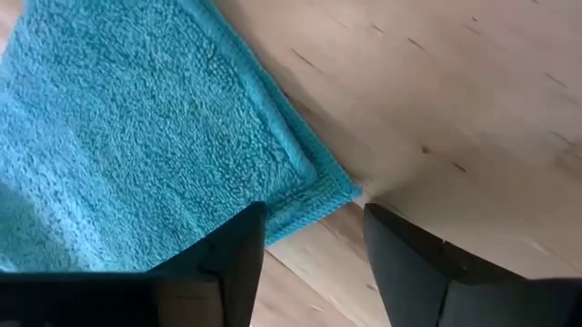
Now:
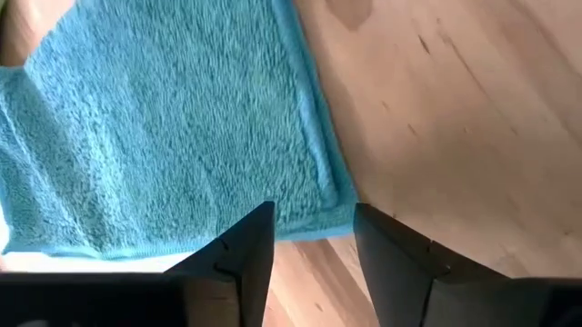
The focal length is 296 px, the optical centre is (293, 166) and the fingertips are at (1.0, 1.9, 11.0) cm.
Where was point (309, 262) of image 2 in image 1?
[344, 237]
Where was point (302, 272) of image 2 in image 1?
[337, 254]
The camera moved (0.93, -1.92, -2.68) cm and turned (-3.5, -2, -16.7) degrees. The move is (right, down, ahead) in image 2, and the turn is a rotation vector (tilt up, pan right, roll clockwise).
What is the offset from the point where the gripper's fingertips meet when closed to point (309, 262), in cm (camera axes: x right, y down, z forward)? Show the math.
Same point in image 1: (344, 237)
Lens distortion: small
Without the rotation = (344, 237) rotated by (3.5, 2, 16.7) degrees = (334, 232)
Disparity in y = 232 - 262 = -30 px
Pixels from centre = 232 - 166 = 66 px
Depth = (focal length * move down - pixels from centre * move ahead) / disparity = (296 * (-1.92) - 66 * (-2.68)) / (-30) = (-568.32 - (-176.88)) / (-30) = -391.44 / (-30) = 13.0 cm
Right of the camera = (x - centre x) * depth / focal length = (309 - 293) * 13.0 / 296 = 0.7 cm
Down from the camera = (y - centre y) * depth / focal length = (262 - 166) * 13.0 / 296 = 4.2 cm
From the fingertips = (right, down, depth) - fingertips = (0.7, 4.2, 13.0) - (1.0, 1.9, 11.0) = (-0.3, 2.3, 2.0) cm
Is that point where the fingertips would close? no
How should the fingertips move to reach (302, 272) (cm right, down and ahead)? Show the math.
Same point in image 1: (337, 254)
Lens distortion: small
Without the rotation = (337, 254) rotated by (3.5, 2, 16.7) degrees = (322, 245)
Disparity in y = 245 - 272 = -27 px
Pixels from centre = 245 - 166 = 79 px
Depth = (focal length * move down - pixels from centre * move ahead) / disparity = (296 * (-1.92) - 79 * (-2.68)) / (-27) = (-568.32 - (-211.72)) / (-27) = -356.6 / (-27) = 13.2 cm
Right of the camera = (x - centre x) * depth / focal length = (302 - 293) * 13.2 / 296 = 0.4 cm
Down from the camera = (y - centre y) * depth / focal length = (272 - 166) * 13.2 / 296 = 4.7 cm
From the fingertips = (right, down, depth) - fingertips = (0.4, 4.7, 13.2) - (1.0, 1.9, 11.0) = (-0.6, 2.8, 2.2) cm
Is that point where the fingertips would close? no
